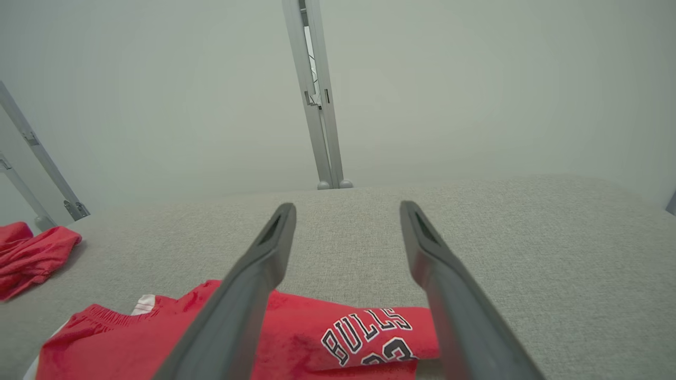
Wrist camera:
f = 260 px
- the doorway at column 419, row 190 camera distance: No doorway in view.
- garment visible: Yes.
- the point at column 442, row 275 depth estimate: 3 inches.
